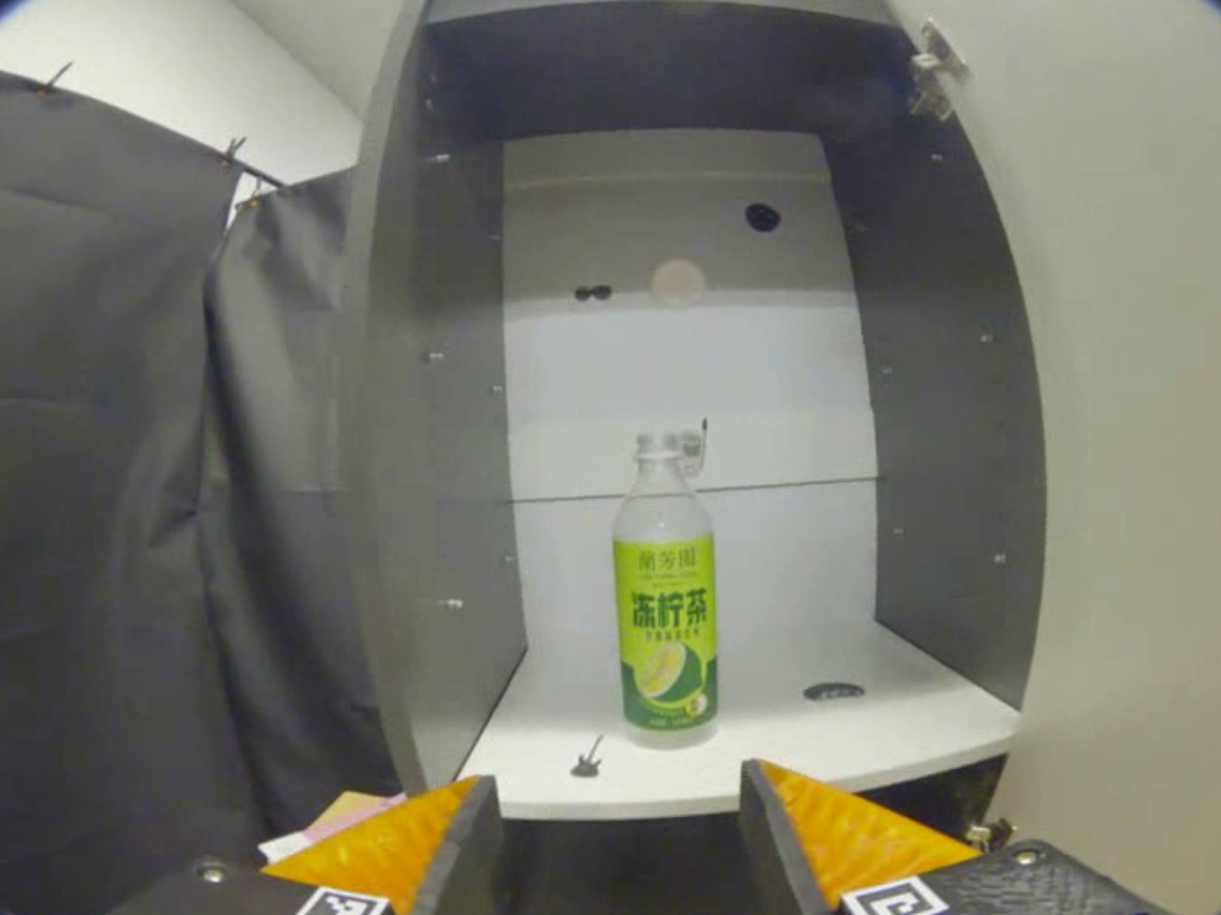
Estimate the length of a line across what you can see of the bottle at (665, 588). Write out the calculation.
Physical size ~ 5.9 cm
Edge pixels: (615, 591), (713, 586)
Size in the image = sqrt((713 - 615)**2 + (591 - 586)**2) = 98 px
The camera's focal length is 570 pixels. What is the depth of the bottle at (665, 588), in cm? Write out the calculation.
Depth = focal length * physical size / size in the image = 570 * 5.9 / 98 = 34.3 cm
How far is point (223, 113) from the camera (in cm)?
121.2
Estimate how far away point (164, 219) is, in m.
0.768
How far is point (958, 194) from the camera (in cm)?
31.0
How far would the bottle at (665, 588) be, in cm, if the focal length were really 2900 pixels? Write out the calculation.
Depth = focal length * physical size / size in the image = 2900 * 5.9 / 98 = 174.6 cm
